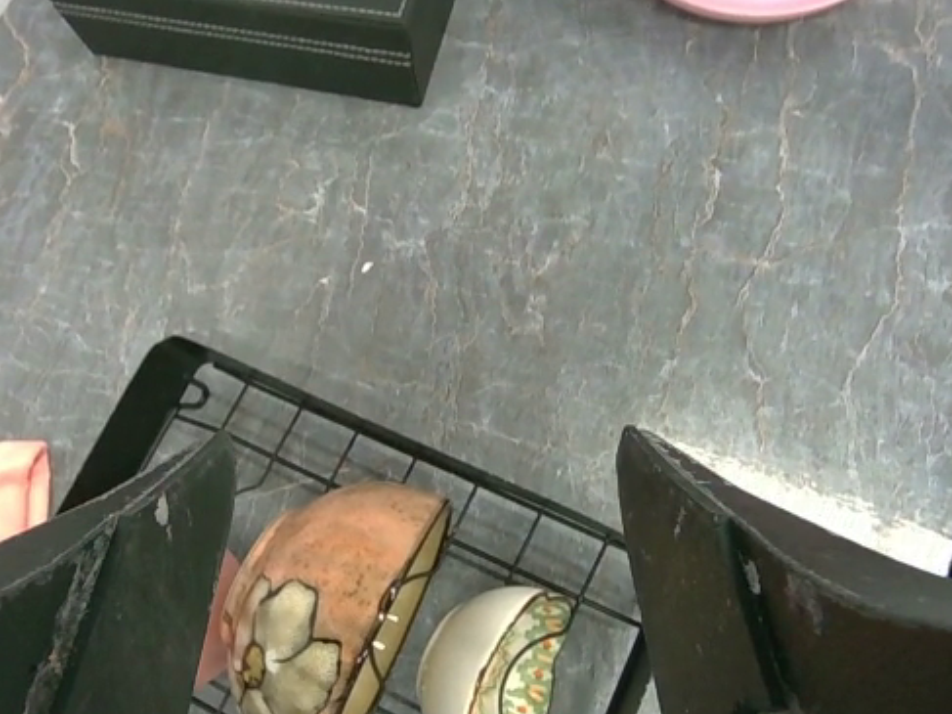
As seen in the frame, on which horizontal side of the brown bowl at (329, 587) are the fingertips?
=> Right.
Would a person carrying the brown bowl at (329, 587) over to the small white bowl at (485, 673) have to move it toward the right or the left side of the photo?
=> Right.
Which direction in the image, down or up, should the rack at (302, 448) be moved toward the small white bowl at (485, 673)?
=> Down.
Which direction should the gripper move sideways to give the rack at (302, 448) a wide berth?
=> Right.
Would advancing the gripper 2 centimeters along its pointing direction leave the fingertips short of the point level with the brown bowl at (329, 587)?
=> Yes.
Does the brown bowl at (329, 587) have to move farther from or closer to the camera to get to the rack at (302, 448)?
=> Farther.
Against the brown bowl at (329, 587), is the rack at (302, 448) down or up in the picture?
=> Up.
